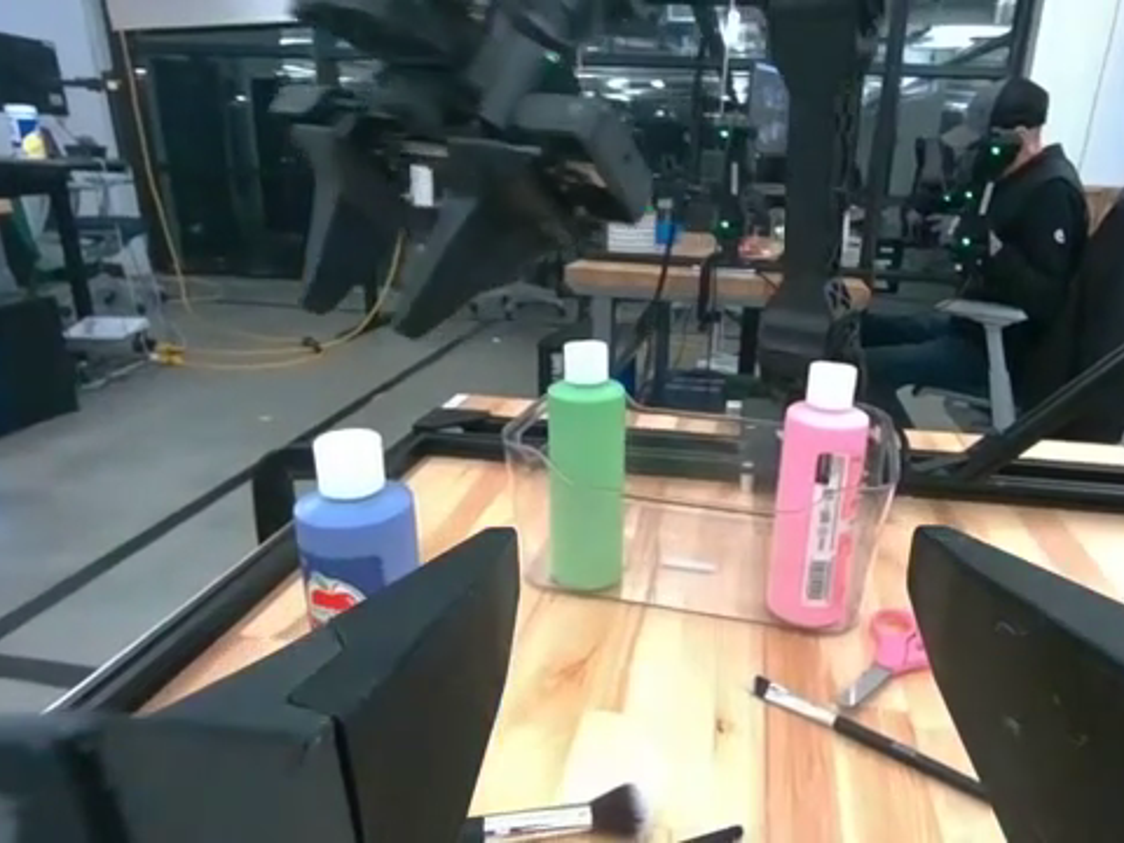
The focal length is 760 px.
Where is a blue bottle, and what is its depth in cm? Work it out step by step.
Pixel: (354, 535)
Endpoints: (295, 532), (415, 513)
Span in pixels = sqrt((415 - 295)^2 + (532 - 513)^2) = 121 px
Actual span ≈ 4.8 cm
Depth = focal length * actual span / span in pixels = 760 * 4.8 / 121 = 30.1 cm
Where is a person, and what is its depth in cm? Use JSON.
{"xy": [1029, 200], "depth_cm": 180.3}
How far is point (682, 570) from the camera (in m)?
0.497
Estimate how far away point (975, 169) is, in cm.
186.0
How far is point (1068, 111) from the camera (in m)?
3.998
